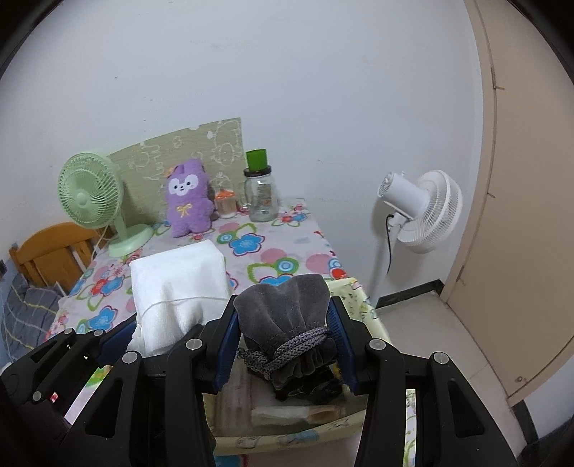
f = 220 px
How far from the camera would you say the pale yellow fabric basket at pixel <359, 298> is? About 21.9 centimetres.
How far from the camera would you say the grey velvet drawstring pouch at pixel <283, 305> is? About 10.2 centimetres.
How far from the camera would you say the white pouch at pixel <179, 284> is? About 11.8 centimetres.
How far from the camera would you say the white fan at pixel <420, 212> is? About 58.8 centimetres.
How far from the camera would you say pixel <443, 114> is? About 59.6 centimetres.
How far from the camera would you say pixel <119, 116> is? About 46.1 centimetres.
